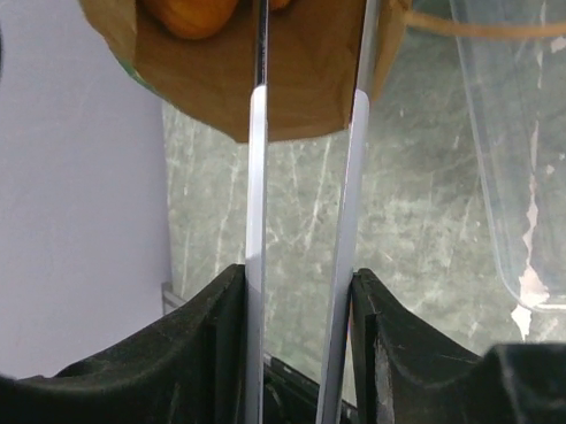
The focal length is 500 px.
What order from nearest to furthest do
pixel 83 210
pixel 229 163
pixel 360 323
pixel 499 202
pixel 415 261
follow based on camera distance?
pixel 360 323, pixel 499 202, pixel 415 261, pixel 229 163, pixel 83 210

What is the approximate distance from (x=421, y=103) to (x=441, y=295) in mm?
121

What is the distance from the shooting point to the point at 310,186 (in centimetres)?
40.9

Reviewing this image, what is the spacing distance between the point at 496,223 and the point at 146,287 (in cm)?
53.8

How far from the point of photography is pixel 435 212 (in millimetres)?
305

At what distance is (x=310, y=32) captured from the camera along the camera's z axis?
10.04 inches

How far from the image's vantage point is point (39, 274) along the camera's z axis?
621 mm

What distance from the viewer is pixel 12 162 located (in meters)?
0.591

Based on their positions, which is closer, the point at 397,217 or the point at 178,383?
the point at 178,383

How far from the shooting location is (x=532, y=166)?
248mm

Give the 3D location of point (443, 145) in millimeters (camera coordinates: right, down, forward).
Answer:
(97, -40, 294)

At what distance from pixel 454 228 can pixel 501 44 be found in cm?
10.6

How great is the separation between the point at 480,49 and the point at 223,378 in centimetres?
23.4

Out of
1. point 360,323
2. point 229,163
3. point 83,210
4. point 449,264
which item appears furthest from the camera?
point 83,210

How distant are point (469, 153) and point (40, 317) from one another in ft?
1.827

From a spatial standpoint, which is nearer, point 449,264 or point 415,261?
point 449,264

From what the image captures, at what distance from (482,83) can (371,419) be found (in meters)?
0.226

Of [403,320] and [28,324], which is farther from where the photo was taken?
[28,324]

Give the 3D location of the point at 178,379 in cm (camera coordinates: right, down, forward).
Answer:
(-1.6, 2.6, 7.9)

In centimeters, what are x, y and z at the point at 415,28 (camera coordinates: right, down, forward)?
(8.2, -11.3, 30.3)

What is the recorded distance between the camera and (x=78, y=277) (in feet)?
2.127

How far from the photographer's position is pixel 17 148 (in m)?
0.592

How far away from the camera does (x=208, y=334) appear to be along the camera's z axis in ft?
0.326
